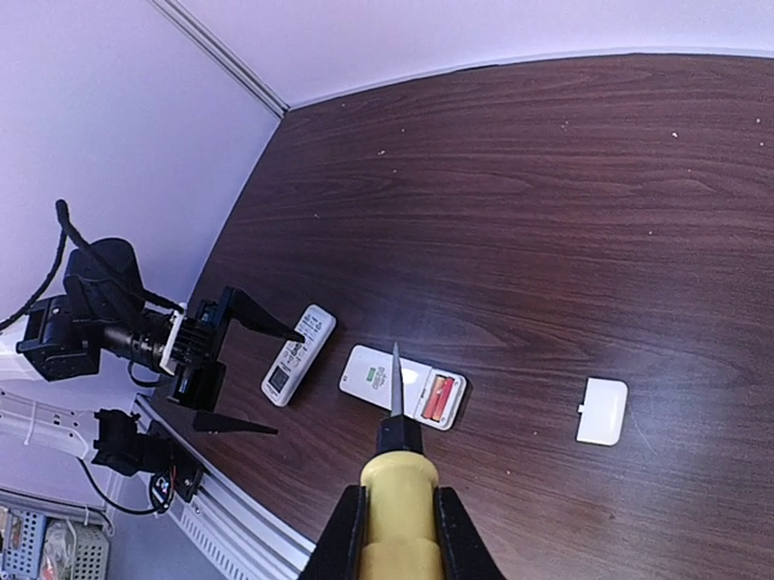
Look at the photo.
How long is the remote control at (316,325) in reality in centimeters? Round it.
Answer:
13 cm.
What's the straight distance from the small white cover at (602,405) over to the remote control at (316,325) in centimeters? Round it.
Answer:
33 cm.
